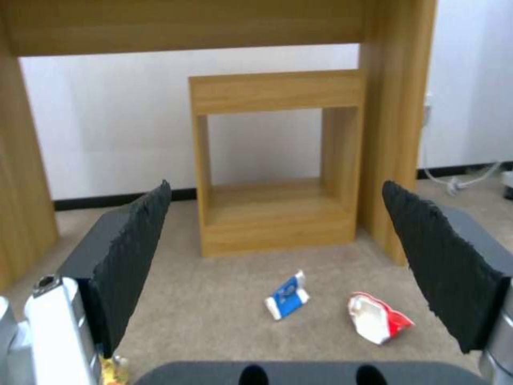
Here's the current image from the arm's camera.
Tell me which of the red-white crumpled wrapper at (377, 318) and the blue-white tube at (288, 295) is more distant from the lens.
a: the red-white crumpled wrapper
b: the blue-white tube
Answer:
b
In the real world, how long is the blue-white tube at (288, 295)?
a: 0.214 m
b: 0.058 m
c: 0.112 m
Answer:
c
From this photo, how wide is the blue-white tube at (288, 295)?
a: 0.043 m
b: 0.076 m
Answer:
b
